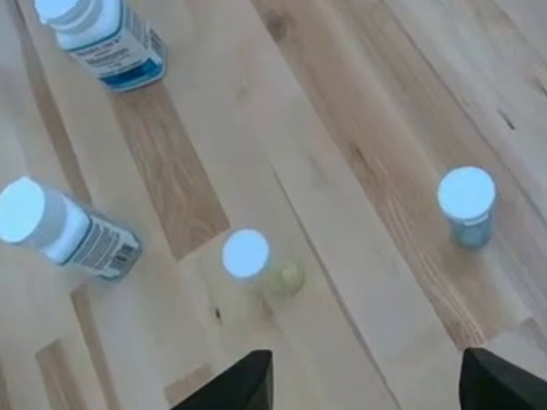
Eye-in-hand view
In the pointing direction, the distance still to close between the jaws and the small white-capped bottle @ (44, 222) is 0.203 m.
